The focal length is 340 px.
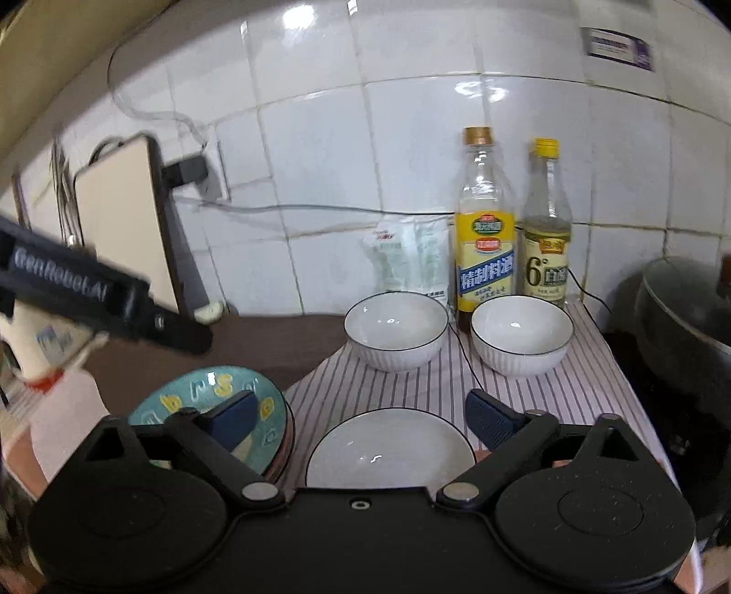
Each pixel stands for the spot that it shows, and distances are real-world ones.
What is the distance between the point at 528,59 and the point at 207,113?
0.46 m

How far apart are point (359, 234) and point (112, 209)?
0.47m

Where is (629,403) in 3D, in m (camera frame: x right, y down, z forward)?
(0.291, 0.093, 0.273)

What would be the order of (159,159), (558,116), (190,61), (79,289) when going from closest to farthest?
(79,289)
(558,116)
(190,61)
(159,159)

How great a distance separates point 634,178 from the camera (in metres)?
0.34

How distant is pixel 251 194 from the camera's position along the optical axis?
0.47 m

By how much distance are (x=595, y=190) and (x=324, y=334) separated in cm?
44.5

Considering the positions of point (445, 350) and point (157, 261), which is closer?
point (445, 350)

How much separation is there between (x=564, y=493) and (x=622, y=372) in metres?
0.38

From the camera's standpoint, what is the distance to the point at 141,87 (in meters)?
0.39

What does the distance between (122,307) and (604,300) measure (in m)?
0.58

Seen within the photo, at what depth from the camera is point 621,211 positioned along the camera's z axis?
0.37 metres

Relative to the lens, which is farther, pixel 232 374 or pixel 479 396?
pixel 232 374

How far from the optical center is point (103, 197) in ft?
1.58

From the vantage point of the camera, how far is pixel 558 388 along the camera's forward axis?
32.3cm

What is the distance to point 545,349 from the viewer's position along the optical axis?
1.167 ft

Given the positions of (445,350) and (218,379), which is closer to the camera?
(218,379)

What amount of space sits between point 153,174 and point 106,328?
48.8cm

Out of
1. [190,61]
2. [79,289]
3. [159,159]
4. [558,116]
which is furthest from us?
[159,159]

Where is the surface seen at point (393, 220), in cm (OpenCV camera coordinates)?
(4.5, -13.2, 45.3)

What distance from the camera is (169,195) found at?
0.49 metres

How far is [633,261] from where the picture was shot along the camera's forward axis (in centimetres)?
39.5

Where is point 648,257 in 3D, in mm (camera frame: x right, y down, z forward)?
(451, -93, 383)
